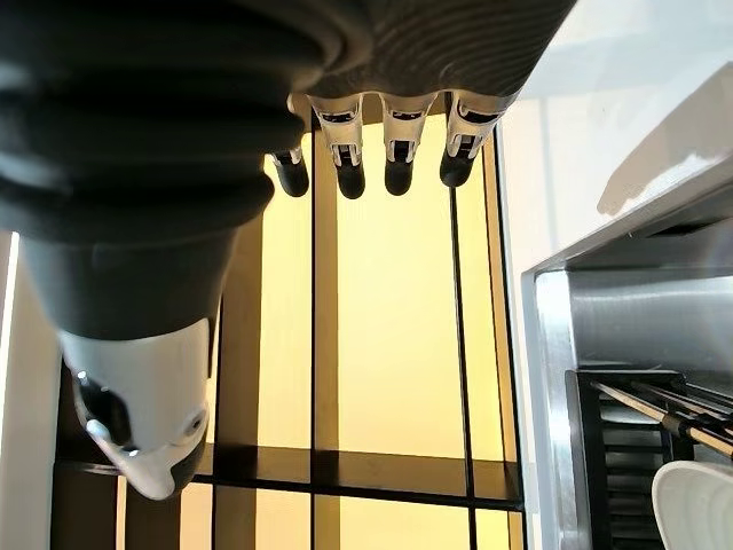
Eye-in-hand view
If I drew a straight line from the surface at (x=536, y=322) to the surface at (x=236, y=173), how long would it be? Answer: I get 40cm.
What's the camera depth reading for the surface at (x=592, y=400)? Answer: The surface at (x=592, y=400) sits about 33cm away.
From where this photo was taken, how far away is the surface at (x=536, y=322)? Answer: Estimated at 39cm.
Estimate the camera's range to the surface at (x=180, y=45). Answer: Close to 4cm.
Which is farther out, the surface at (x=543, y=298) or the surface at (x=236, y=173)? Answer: The surface at (x=543, y=298), I'd say.
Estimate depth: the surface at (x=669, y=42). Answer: Somewhere near 16cm.
